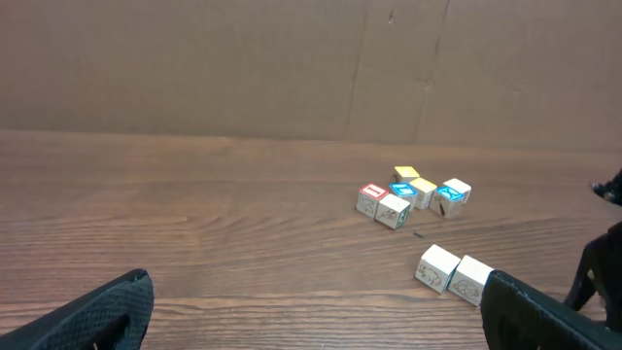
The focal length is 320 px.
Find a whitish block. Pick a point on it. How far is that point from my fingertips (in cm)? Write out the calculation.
Where the fingertips would meet: at (308, 287), depth: about 9.5 cm
Whitish block: at (439, 262), depth: about 31.4 cm
Forward = object depth - fingertip depth = 31.4 - 9.5 = 21.9 cm
Right of the fingertips: about 12.9 cm
Down from the fingertips: about 5.2 cm
Total distance = sqrt(forward^2 + right^2 + down^2) = sqrt(21.9^2 + 12.9^2 + 5.2^2) = 25.9 cm
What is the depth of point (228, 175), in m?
0.481
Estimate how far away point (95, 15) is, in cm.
49.5
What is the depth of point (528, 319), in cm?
6.9
